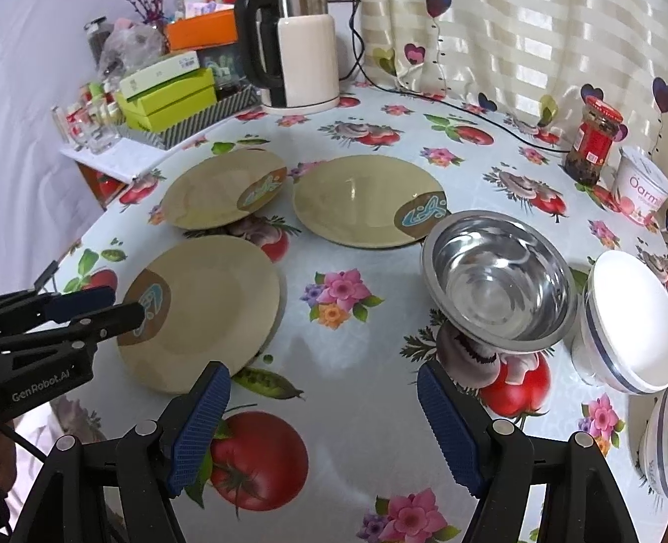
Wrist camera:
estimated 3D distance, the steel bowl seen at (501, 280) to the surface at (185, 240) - 30.7 centimetres.
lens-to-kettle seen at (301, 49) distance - 38.7 centimetres.
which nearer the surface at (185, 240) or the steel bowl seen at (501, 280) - The steel bowl seen at (501, 280).
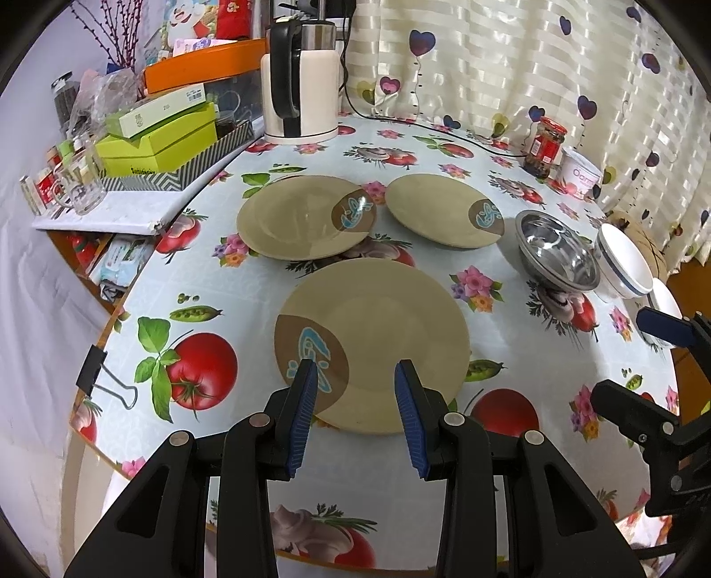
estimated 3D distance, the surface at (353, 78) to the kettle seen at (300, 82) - 20.5 centimetres.
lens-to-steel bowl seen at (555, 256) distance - 28.4 centimetres.
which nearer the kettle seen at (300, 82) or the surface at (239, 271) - The surface at (239, 271).
